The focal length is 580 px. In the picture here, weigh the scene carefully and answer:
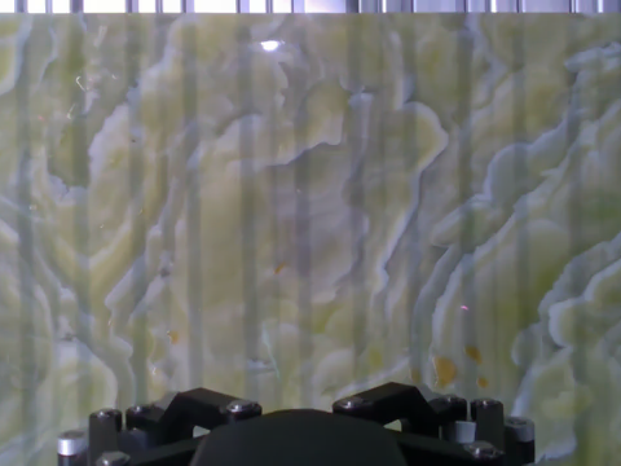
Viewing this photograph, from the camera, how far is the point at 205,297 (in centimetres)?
42.3

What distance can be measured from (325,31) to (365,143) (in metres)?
0.086

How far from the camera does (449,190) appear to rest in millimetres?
428

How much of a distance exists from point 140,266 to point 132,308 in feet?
0.103

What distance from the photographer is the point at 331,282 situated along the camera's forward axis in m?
0.426

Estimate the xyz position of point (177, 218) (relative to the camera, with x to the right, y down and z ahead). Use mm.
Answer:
(-96, -11, 422)

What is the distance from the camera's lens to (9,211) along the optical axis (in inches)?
16.50

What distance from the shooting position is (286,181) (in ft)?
1.393

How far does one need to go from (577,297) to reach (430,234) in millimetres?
117

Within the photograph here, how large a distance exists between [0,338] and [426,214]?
319mm

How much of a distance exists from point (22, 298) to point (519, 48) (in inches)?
15.86

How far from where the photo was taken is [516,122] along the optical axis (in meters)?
0.429

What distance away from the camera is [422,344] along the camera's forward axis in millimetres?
428

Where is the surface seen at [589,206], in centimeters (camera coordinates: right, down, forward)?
(20.4, -1.9, 43.1)

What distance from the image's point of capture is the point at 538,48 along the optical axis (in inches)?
16.92

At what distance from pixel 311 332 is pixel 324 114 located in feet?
0.521

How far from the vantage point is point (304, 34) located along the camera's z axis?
1.393 feet

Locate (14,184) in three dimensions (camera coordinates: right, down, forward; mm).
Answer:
(-212, -35, 419)
